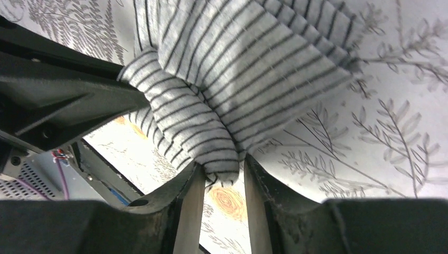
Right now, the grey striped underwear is 69 mm from the gripper tips.
